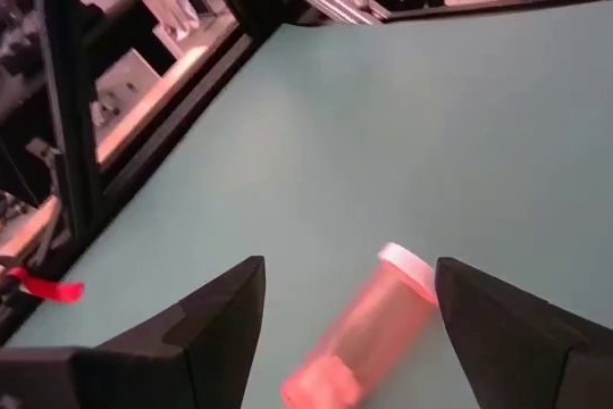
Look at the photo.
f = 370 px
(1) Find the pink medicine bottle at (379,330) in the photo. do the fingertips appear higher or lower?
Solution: In the photo, the fingertips appear higher than the pink medicine bottle at (379,330).
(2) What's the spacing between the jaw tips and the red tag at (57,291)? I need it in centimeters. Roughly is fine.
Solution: The red tag at (57,291) is 24 cm away.
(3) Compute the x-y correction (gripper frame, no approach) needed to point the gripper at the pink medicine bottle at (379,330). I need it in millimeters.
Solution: In the gripper's frame, pointing the fingers straight at the pink medicine bottle at (379,330) calls for a shift of 11 mm to the right and 29 mm down.
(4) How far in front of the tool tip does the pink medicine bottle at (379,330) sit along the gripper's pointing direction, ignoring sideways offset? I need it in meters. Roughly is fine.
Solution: Roughly 0.01 m ahead of the tips.
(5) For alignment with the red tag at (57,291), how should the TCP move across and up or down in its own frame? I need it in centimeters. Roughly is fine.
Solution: In the gripper's frame, pointing the fingers straight at the red tag at (57,291) calls for a shift of 19 cm to the left and 9 cm down.
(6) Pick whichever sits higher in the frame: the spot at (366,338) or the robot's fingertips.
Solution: In the frame, the robot's fingertips appear higher than the spot at (366,338).
